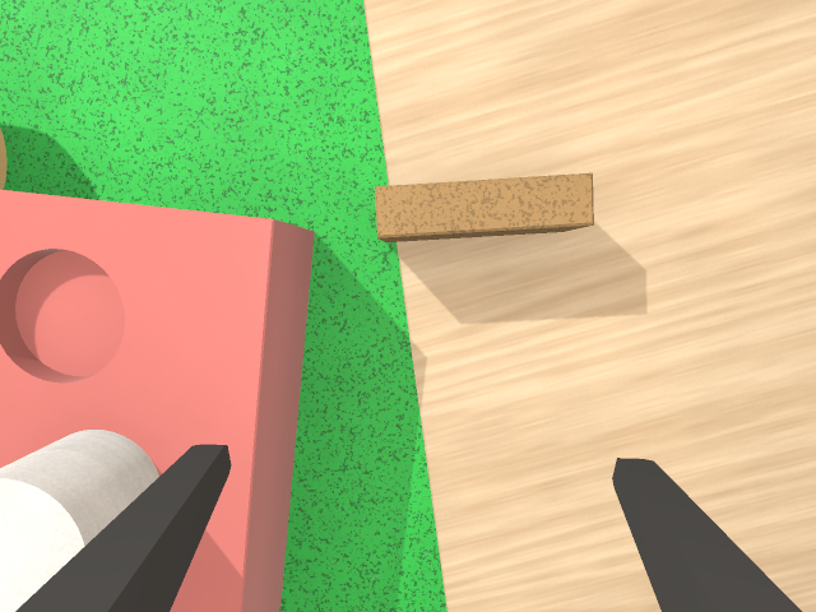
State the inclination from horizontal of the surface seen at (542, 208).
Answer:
0°
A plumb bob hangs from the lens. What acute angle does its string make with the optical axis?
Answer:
5°
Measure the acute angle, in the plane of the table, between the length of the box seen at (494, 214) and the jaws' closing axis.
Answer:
4°
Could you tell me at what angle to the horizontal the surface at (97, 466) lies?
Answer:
90°
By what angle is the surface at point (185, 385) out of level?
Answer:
0°
